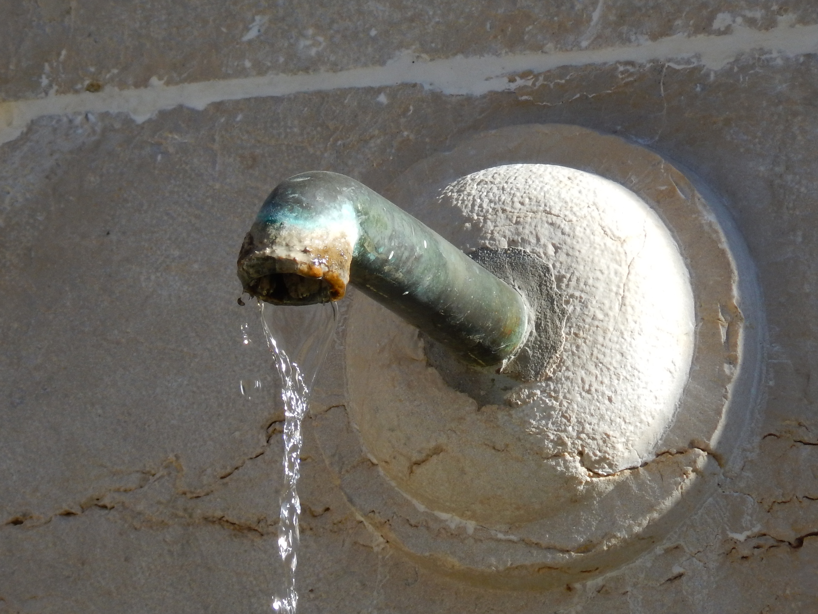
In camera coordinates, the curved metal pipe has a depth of 45 cm.
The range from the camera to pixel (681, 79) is 61 cm.
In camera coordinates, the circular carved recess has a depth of 53 cm.
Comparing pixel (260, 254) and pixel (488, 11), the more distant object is pixel (488, 11).
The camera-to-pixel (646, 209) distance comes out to 57 cm.
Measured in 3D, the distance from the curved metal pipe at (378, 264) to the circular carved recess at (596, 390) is 12 cm.
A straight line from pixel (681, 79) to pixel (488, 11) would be 9 cm long.
